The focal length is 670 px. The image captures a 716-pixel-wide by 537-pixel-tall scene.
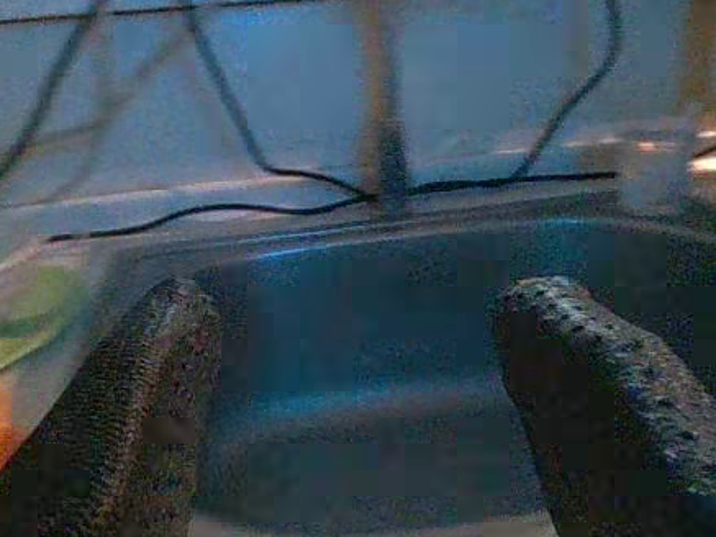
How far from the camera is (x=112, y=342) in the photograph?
8.0 centimetres

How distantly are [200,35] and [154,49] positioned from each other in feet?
0.14

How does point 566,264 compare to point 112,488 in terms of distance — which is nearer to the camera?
point 112,488

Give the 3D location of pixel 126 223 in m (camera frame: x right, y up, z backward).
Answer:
(-0.217, 0.042, -0.608)

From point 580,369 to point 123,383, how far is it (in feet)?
0.17

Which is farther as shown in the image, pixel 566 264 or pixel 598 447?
pixel 566 264

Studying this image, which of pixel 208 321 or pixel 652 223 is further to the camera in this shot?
pixel 652 223

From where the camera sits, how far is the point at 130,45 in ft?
1.83

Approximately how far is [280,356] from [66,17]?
0.34 m

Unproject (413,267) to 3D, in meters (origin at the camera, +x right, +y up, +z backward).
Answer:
(0.048, 0.001, -0.598)

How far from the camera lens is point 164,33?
0.56m

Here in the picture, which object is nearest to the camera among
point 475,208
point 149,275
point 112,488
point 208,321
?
point 112,488

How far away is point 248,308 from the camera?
564 millimetres

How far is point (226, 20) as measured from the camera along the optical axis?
0.57m

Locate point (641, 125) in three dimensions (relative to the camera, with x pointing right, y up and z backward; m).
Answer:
(0.296, 0.151, -0.720)

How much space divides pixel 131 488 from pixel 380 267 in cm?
52.9

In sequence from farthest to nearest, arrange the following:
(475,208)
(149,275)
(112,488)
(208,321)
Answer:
1. (475,208)
2. (149,275)
3. (208,321)
4. (112,488)

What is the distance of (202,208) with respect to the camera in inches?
24.66

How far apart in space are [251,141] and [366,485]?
1.057 ft

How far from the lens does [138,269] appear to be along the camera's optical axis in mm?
530

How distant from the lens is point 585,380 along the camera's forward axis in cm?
8.0

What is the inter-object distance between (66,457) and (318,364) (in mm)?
541

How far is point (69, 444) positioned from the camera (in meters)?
0.06
